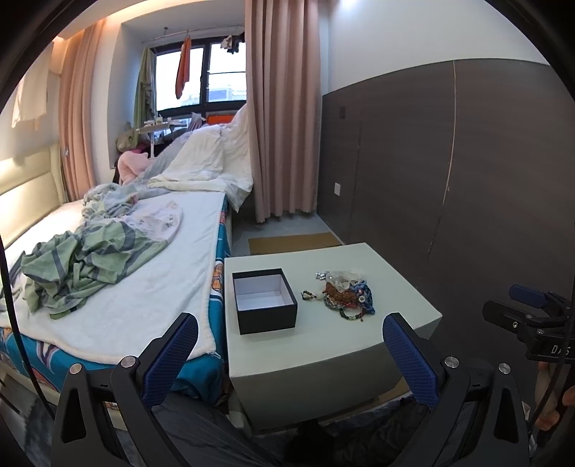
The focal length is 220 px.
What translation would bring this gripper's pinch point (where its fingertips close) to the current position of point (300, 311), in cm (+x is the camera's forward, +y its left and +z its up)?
(30.0, -2.3, -8.9)

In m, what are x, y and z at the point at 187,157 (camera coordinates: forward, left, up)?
(1.573, 0.833, 0.758)

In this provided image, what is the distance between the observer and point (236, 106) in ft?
7.691

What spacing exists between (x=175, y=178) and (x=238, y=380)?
1459mm

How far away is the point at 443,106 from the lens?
570mm

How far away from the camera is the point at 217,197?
115.1 centimetres

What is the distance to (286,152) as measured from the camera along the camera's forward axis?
1772mm

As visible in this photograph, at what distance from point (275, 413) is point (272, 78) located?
6.703 feet

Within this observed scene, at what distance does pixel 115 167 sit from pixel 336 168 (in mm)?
2055

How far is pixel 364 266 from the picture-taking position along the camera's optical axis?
575mm

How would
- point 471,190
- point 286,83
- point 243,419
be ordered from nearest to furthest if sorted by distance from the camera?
point 243,419 < point 471,190 < point 286,83

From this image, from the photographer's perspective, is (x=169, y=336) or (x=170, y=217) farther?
(x=170, y=217)

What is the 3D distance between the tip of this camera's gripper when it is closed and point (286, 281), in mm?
295

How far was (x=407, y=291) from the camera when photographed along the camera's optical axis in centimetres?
47.4

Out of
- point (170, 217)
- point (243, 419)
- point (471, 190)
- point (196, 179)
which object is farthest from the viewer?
point (196, 179)

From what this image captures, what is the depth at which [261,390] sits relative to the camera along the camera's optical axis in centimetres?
32.7

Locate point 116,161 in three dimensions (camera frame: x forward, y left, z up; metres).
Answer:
(1.515, 1.655, 0.853)

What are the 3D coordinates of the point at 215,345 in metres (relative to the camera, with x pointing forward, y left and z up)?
(0.341, 0.126, -0.164)

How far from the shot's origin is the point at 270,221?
2020 millimetres

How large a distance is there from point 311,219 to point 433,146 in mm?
1449

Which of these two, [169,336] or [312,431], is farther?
[312,431]

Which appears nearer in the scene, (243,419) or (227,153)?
(243,419)

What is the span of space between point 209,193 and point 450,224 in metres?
1.236

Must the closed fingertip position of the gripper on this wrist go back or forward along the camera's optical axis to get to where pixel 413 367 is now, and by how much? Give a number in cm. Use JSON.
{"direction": "back", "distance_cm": 6.0}

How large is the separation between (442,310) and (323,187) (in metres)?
1.489

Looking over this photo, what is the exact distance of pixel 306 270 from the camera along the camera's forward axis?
559mm

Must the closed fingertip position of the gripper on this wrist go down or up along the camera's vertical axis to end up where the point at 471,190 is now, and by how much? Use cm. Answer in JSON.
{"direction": "up", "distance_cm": 24.4}
